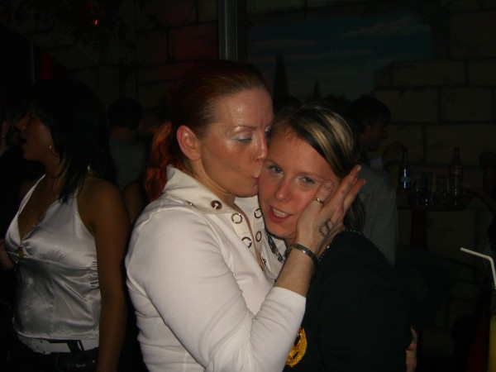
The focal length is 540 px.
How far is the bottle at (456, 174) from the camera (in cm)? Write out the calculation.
Endpoints: (456, 147), (456, 202)
Real span: about 31.1 cm
Apparent span = 202 - 147 = 55 px
Depth = focal length * real span / apparent span = 540 * 31.1 / 55 = 305.3 cm
